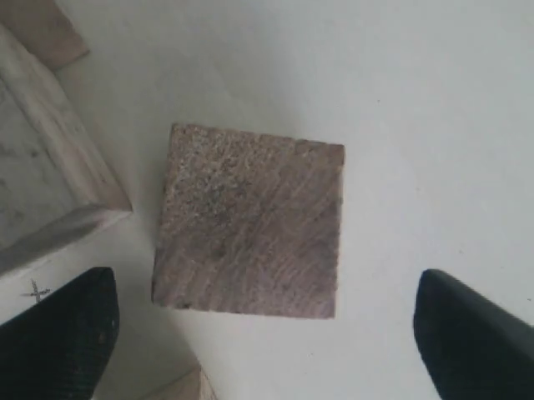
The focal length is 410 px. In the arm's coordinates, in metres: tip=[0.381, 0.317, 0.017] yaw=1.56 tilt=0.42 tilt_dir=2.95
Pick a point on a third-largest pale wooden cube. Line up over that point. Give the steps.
Third-largest pale wooden cube: pixel (251, 220)
Spot straight below the gripper: (263, 292)
Offset right in the image ≈ -0.005 m
Offset up in the image ≈ 0.021 m
Image right, in the arm's axes = (cos(yaw), sin(yaw)) = (cos(1.56), sin(1.56)) = (0.011, 1.000)
Image up, in the arm's axes = (-sin(yaw), cos(yaw)) = (-1.000, 0.011)
Move = offset right · image right + offset up · image up = -0.005 · (0.011, 1.000) + 0.021 · (-1.000, 0.011) = (-0.021, -0.005) m
Target = tip + move = (0.381, 0.317) + (-0.021, -0.005) = (0.360, 0.312) m
Length of the move = √((-0.021)² + (-0.005)²) = 0.022 m
Lined up to begin with (within 0.02 m)? 0.022 ≥ 0.02, so no
